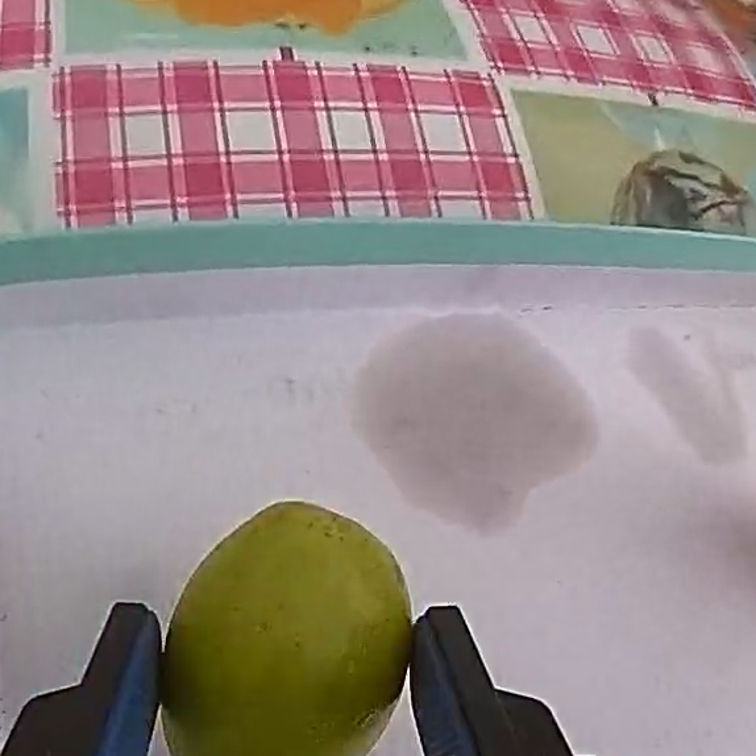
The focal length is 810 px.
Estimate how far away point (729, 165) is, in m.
0.231
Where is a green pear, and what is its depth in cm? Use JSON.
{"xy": [283, 678], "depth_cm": 10.5}
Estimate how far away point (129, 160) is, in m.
0.184
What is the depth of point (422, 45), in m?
0.215
